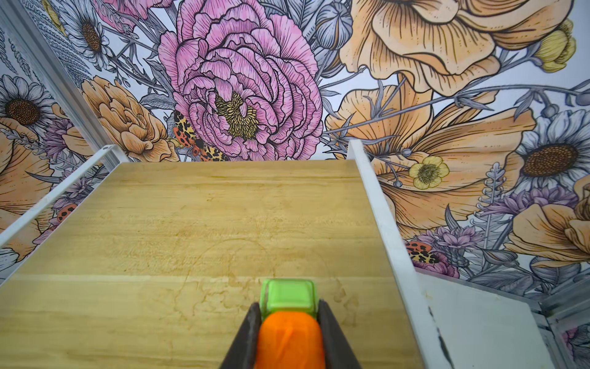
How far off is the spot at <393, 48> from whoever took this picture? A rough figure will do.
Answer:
roughly 28 centimeters
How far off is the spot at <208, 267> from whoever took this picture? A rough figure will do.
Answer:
roughly 16 centimeters
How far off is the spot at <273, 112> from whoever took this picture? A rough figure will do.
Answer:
roughly 40 centimeters
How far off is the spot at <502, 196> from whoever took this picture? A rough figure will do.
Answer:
roughly 35 centimeters
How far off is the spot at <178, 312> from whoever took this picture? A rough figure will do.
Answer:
roughly 14 centimeters
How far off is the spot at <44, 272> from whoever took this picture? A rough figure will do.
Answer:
roughly 16 centimeters
